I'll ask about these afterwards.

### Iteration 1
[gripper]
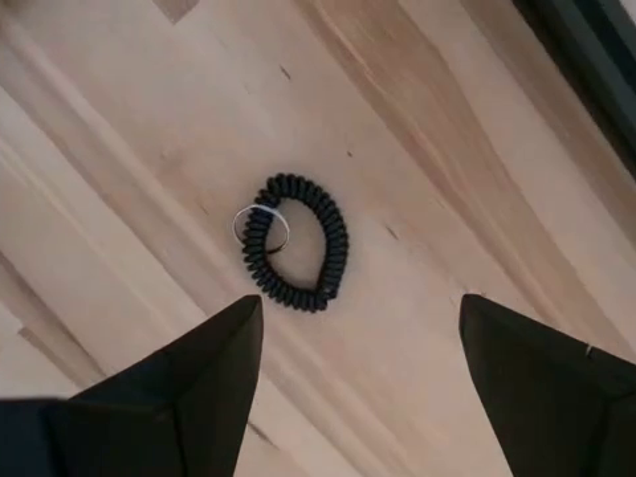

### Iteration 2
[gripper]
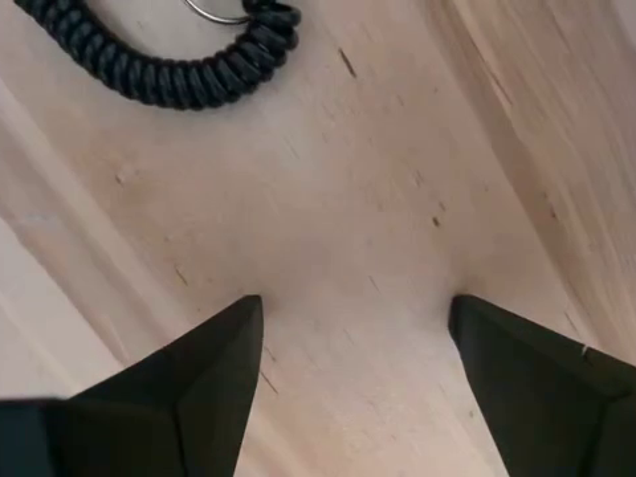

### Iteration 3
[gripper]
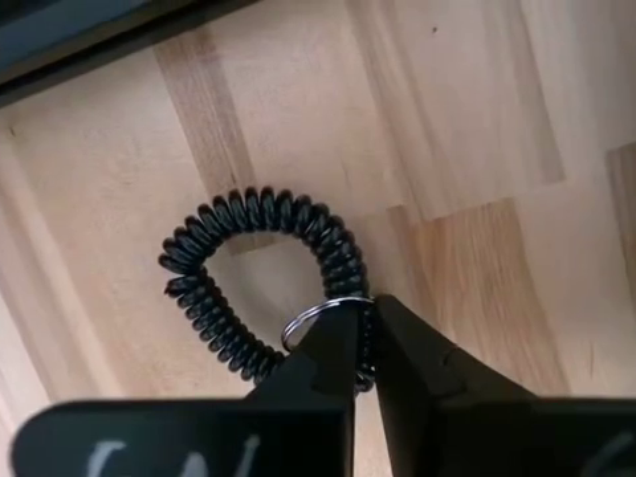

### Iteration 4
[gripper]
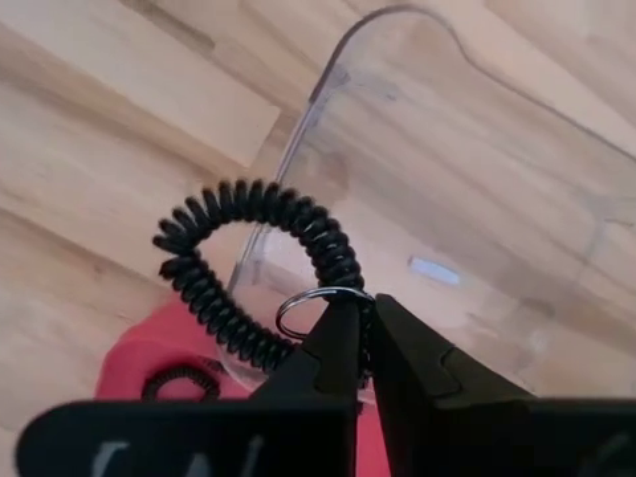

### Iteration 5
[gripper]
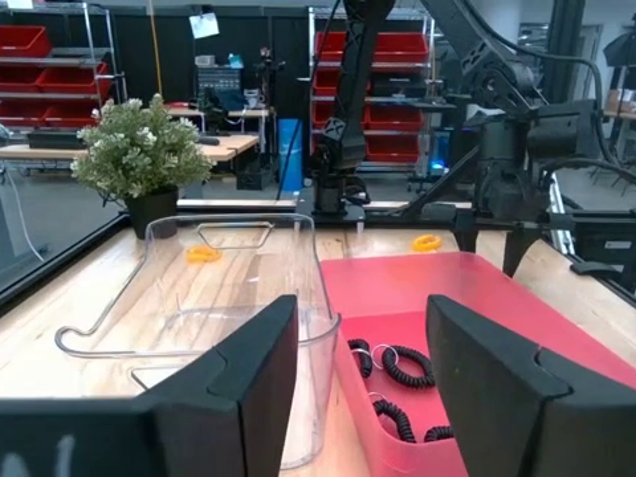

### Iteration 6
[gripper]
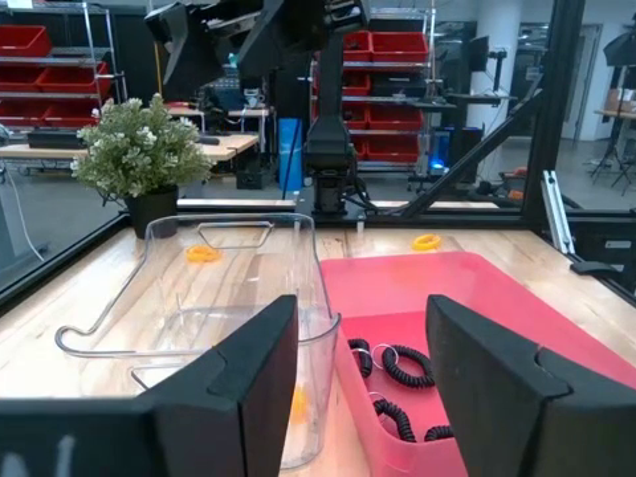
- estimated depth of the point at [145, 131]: 62.2 cm
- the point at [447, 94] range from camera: 348.3 cm
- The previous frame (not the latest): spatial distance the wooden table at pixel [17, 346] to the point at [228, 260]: 27.3 cm
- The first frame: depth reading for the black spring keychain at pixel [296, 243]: 18.6 cm
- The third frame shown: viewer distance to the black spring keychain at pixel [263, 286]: 11.1 cm
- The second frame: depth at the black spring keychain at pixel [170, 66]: 9.1 cm
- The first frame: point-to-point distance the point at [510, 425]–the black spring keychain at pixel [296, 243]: 11.9 cm
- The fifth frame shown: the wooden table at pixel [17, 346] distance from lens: 42.9 cm
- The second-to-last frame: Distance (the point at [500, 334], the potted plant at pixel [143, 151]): 63.5 cm
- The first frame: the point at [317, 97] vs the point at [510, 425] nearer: The point at [510, 425]
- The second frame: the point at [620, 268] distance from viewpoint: 9.8 cm
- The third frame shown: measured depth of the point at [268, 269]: 10.9 cm
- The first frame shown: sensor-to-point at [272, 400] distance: 20.1 cm
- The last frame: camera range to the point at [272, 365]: 7.5 cm
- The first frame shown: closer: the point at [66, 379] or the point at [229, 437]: The point at [229, 437]
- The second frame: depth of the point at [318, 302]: 10.6 cm
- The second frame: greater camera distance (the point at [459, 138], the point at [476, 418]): The point at [476, 418]
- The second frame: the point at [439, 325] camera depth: 10.6 cm
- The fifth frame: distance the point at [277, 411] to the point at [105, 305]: 49.4 cm
